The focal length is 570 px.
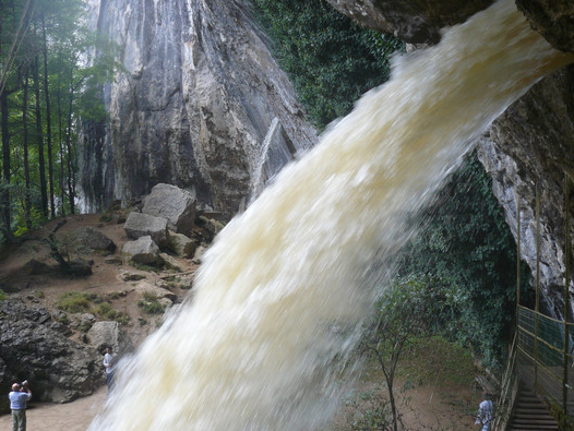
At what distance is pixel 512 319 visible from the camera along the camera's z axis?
1157 cm

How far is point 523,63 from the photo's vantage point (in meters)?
3.93

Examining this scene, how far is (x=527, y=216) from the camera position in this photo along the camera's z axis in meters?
7.98

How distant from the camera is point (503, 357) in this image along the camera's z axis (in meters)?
11.8

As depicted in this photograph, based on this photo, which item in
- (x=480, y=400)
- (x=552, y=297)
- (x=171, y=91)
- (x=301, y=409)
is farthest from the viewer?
(x=171, y=91)

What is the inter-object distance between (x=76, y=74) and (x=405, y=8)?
97.9 feet

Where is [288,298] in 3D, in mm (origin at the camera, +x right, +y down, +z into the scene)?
(13, 605, 4165)

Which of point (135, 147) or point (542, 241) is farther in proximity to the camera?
point (135, 147)

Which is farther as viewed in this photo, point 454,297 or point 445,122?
point 454,297

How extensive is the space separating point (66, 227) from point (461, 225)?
2209 centimetres

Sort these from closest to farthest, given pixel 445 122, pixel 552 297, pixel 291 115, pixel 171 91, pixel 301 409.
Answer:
pixel 445 122 < pixel 552 297 < pixel 301 409 < pixel 291 115 < pixel 171 91

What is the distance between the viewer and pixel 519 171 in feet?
20.3

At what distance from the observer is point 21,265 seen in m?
22.6

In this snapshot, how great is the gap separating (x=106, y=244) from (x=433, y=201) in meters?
17.7

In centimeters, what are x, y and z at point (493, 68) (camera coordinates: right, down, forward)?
(149, -106, 408)

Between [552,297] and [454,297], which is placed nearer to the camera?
[552,297]

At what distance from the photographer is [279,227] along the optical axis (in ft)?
14.6

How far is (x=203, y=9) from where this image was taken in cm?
2635

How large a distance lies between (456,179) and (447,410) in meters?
5.42

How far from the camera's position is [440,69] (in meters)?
4.48

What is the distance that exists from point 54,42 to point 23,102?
12.9 ft

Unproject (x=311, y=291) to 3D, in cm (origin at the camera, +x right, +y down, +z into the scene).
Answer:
(19, 58, 431)

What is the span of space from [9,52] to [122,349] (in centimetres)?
1522
